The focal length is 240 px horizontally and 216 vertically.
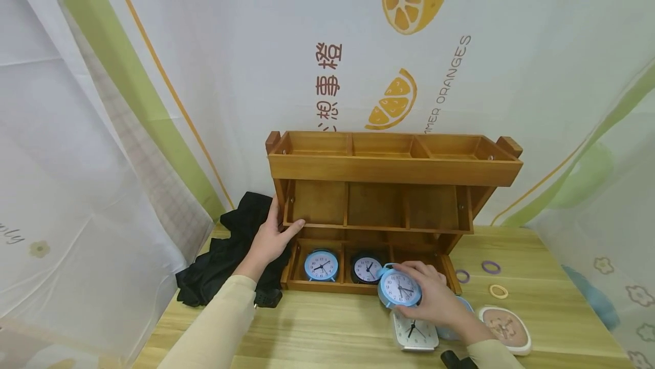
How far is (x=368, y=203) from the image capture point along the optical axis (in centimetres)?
55.6

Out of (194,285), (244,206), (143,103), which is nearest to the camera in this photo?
(143,103)

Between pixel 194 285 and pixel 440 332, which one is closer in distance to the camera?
pixel 440 332

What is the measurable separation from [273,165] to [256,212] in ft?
0.946

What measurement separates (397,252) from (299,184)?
0.329 meters

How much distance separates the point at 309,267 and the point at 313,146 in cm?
34.6

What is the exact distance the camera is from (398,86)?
1.417 ft

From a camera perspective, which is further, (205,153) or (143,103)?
(205,153)

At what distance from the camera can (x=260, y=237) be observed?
19.14 inches

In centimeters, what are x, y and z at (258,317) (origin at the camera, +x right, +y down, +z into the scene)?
(-16.2, 33.9, 55.2)

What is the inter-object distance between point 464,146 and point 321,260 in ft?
1.475

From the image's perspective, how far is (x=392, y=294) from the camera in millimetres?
505

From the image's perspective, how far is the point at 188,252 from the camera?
63.7 centimetres

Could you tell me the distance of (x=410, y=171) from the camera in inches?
15.13

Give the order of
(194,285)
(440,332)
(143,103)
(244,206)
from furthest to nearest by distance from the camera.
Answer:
(244,206), (194,285), (440,332), (143,103)

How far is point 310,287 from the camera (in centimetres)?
58.0

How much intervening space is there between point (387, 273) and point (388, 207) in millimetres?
162

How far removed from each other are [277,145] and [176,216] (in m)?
0.362

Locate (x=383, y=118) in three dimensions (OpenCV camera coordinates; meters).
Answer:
(0.111, -0.150, 0.482)

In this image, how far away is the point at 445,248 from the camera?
615 millimetres

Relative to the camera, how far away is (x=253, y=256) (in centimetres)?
45.5

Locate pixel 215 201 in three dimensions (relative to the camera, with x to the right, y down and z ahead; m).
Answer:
(-0.326, 0.052, 0.690)

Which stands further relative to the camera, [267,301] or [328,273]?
[328,273]
